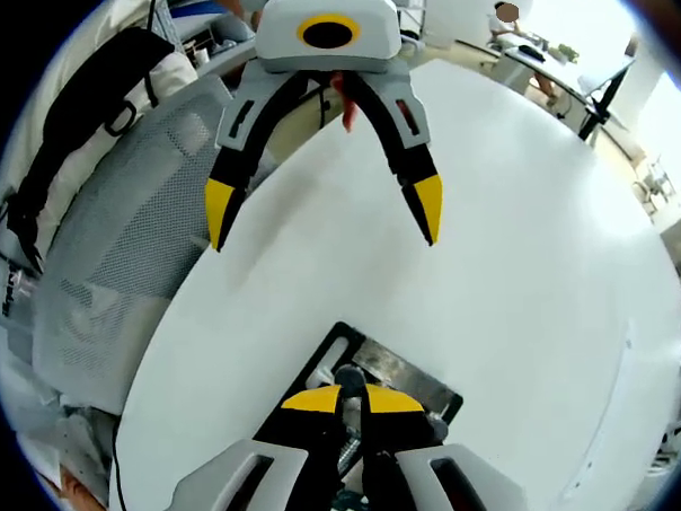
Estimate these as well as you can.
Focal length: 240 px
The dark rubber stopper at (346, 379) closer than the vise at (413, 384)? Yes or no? yes
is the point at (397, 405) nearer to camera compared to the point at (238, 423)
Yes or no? yes
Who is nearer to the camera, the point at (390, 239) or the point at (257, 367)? the point at (257, 367)
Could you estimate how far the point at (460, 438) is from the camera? 15.3 cm
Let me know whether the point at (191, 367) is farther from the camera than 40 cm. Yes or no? no
